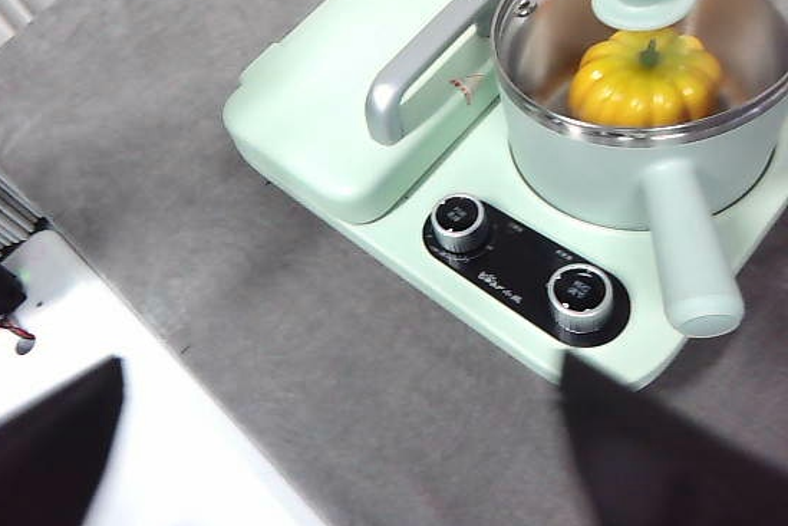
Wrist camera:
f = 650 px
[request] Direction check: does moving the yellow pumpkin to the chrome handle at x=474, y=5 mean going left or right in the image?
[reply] Left.
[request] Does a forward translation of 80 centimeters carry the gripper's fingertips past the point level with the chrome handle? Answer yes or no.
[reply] Yes.
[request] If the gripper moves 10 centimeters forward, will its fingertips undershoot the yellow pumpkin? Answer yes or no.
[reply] Yes.
